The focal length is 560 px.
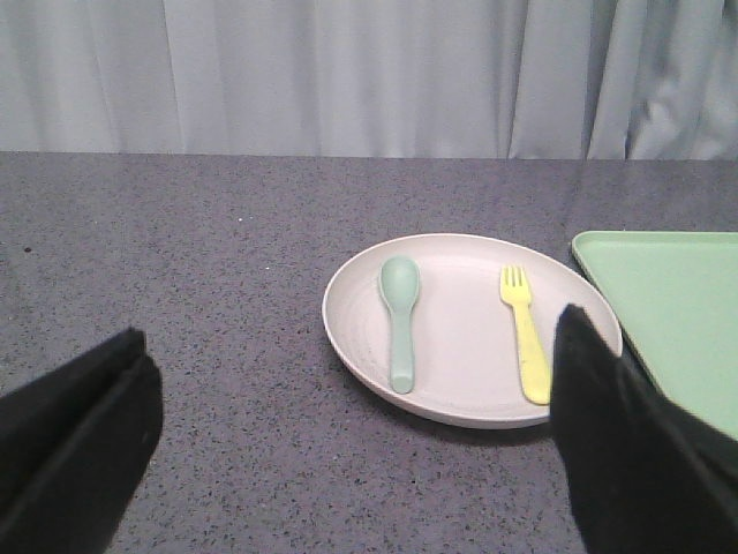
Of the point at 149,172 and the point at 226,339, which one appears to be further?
the point at 149,172

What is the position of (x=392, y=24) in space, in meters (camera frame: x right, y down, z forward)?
(0.027, -0.273, 0.685)

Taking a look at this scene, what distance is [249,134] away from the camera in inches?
29.47

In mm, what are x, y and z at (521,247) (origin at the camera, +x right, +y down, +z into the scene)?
(138, -3, 517)

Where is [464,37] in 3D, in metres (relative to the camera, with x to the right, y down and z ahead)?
(0.115, -0.262, 0.696)

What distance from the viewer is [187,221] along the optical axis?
1.993ft

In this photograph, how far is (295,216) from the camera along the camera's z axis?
0.622 metres

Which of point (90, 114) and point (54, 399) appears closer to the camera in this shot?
point (54, 399)

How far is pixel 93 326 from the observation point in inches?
17.97

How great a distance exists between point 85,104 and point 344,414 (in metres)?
0.562

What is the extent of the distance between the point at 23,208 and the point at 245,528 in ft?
1.567

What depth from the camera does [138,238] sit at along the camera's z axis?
573mm

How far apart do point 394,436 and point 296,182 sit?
0.400 metres

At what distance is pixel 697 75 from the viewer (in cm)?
73.2

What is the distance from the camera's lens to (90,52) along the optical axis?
0.686 meters

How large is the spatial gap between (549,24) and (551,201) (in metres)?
0.213

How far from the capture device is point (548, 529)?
1.045 feet

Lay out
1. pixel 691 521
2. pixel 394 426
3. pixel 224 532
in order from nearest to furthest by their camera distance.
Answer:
pixel 691 521 → pixel 224 532 → pixel 394 426

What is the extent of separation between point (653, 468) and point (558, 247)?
20.93 inches

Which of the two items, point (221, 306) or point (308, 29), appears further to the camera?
point (308, 29)

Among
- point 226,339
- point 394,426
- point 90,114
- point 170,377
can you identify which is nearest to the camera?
point 394,426

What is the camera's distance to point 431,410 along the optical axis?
353 mm

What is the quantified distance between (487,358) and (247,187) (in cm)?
37.6
